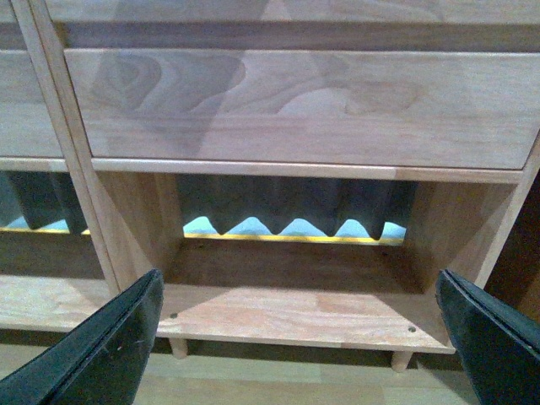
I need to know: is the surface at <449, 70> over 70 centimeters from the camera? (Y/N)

N

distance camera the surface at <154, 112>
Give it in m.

0.398 meters

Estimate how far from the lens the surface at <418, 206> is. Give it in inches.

28.2 inches

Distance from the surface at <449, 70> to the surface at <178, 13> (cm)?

28.8 centimeters

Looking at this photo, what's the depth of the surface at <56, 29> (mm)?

360 millimeters

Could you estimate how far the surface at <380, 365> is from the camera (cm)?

74.3 centimeters

